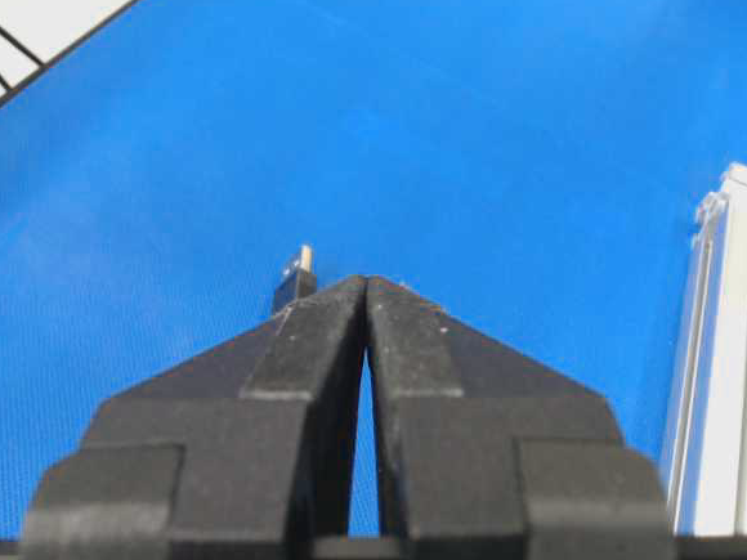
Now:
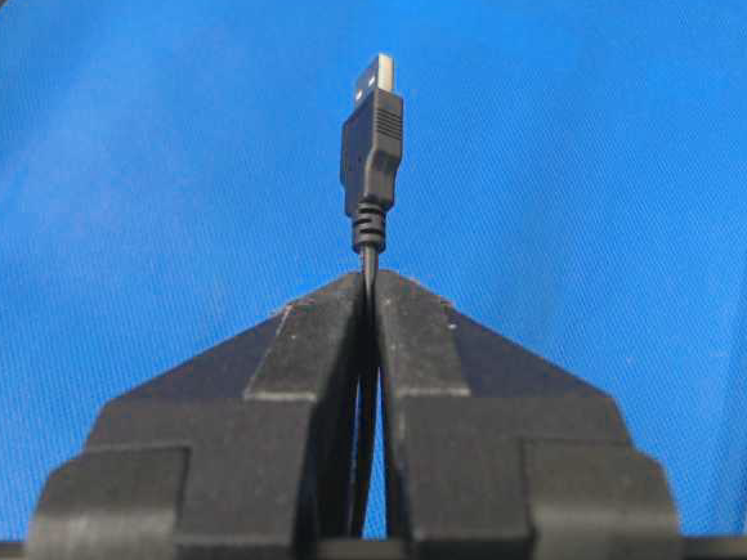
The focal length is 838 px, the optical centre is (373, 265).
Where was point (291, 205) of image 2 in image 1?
[254, 278]
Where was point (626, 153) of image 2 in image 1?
[543, 268]
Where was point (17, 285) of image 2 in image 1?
out of view
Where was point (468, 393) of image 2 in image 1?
on the gripper
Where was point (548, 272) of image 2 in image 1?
hidden
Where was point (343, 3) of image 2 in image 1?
[310, 129]
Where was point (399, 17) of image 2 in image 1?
[357, 144]
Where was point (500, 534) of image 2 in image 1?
on the gripper
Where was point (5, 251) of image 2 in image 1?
out of view
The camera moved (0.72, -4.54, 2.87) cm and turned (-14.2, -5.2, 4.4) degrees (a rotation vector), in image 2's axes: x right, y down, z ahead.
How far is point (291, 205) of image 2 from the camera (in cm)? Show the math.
In image 1: (254, 278)
Lens distortion: small
With the camera's turn undone = (254, 278) rotated by (14.2, 5.2, -4.4) degrees = (322, 74)
Parallax in y = 74 − 205 = -131 px
Pixels from centre = 74 − 265 = -191 px
Depth = (focal length × move down − pixels from centre × move ahead) / parallax = (838 × (-4.54) − (-191) × 2.87) / (-131) = (-3804.52 − (-548.17)) / (-131) = -3256.35 / (-131) = 24.9 cm
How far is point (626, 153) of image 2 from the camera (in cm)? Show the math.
In image 1: (543, 268)
Lens distortion: small
With the camera's turn undone = (543, 268) rotated by (14.2, 5.2, -4.4) degrees = (623, 37)
Parallax in y = 37 − 153 = -116 px
Pixels from centre = 37 − 265 = -228 px
Depth = (focal length × move down − pixels from centre × move ahead) / parallax = (838 × (-4.54) − (-228) × 2.87) / (-116) = (-3804.52 − (-654.36)) / (-116) = -3150.16 / (-116) = 27.2 cm
